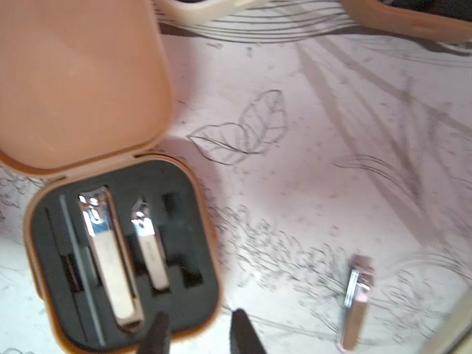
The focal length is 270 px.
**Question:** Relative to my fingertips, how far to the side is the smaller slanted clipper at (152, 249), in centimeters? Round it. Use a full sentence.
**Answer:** The arm's lateral step to align the jaws with the smaller slanted clipper at (152, 249) is 3cm left.

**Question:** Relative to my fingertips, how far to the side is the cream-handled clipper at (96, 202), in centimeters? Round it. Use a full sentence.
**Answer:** The arm's lateral step to align the jaws with the cream-handled clipper at (96, 202) is 6cm left.

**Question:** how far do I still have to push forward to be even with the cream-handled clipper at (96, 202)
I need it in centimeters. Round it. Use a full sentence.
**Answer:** The cream-handled clipper at (96, 202) lies ahead of the gripper tips, along the gripper axis, by 7cm.

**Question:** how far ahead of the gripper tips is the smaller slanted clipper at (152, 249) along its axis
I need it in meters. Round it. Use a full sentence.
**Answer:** For the fingertips to be even with the smaller slanted clipper at (152, 249), the arm must advance 0.07m.

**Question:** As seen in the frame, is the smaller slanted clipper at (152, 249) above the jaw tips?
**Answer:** Yes.

